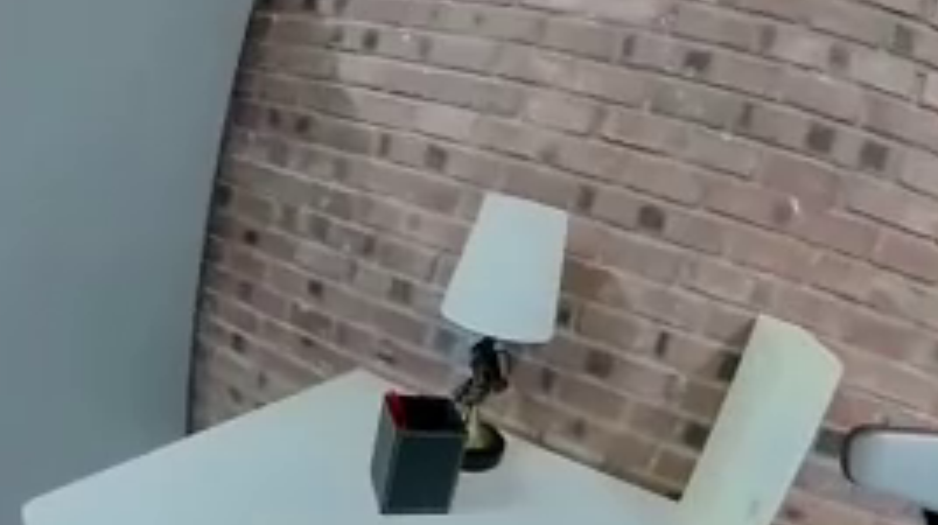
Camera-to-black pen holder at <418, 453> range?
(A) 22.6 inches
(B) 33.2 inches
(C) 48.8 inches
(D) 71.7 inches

(A)

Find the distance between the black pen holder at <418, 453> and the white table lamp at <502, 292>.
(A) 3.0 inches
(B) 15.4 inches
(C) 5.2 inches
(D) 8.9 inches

(D)

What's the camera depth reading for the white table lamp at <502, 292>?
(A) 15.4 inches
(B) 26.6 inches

(B)

